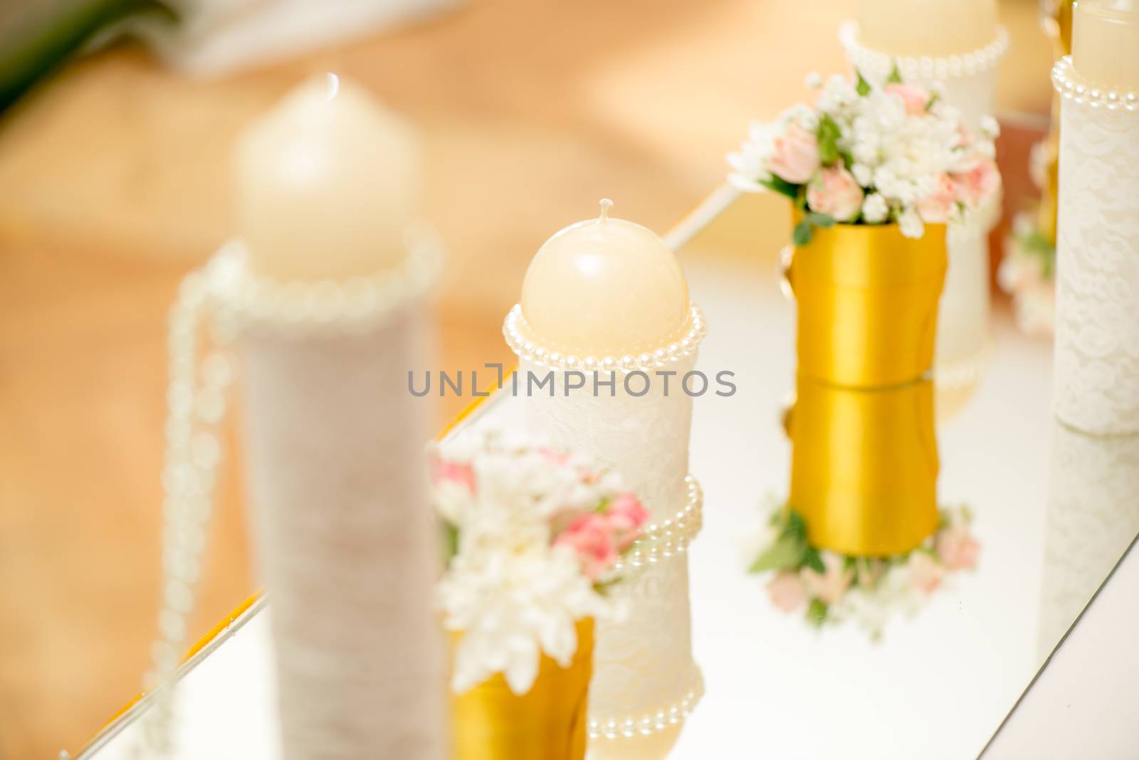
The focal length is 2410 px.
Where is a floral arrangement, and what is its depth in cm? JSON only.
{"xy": [869, 159], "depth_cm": 99.5}
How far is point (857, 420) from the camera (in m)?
1.06
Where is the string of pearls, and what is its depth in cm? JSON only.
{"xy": [603, 363], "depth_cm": 91.2}
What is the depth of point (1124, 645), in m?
0.95
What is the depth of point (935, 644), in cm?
94.4
